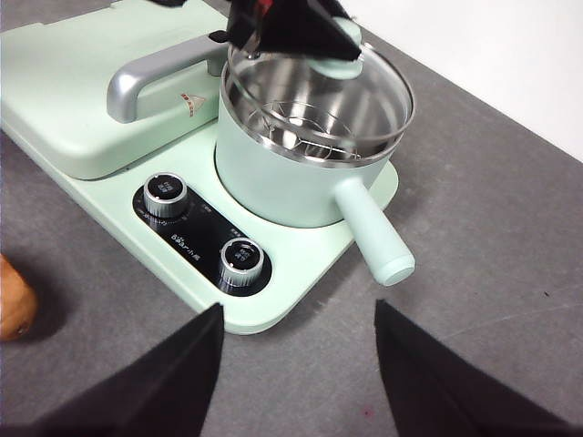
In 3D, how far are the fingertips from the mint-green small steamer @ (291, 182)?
~8.0 inches

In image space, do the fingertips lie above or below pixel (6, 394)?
above

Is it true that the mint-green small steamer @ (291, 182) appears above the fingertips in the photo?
yes

